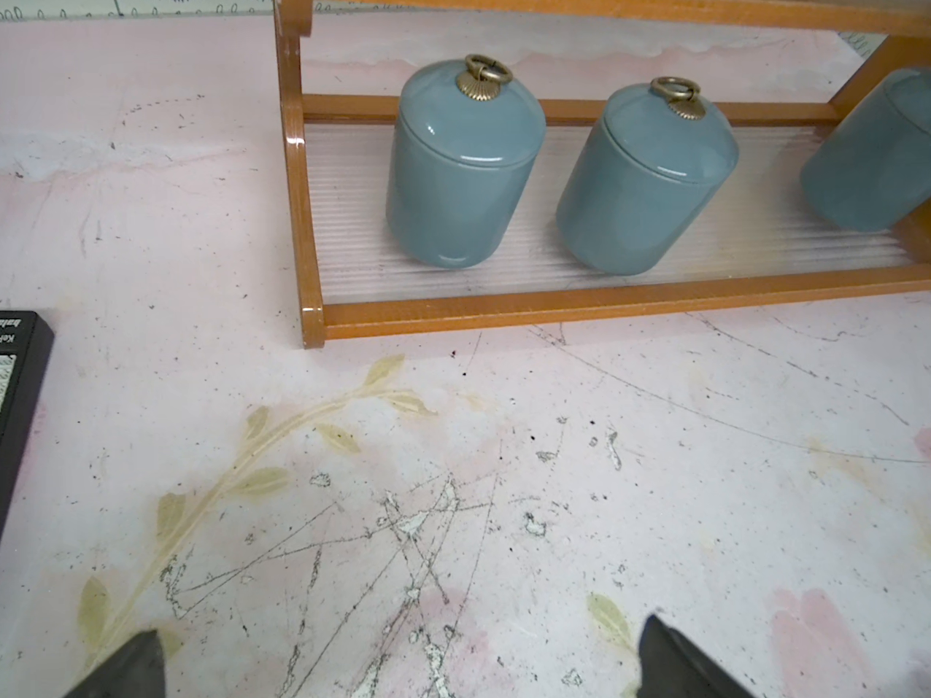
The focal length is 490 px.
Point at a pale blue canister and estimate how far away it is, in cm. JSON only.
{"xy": [470, 125], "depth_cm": 23.0}
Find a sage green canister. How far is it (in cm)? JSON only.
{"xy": [923, 125], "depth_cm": 30.6}
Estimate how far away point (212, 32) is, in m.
0.398
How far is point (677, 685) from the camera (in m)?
0.083
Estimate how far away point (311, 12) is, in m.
0.164
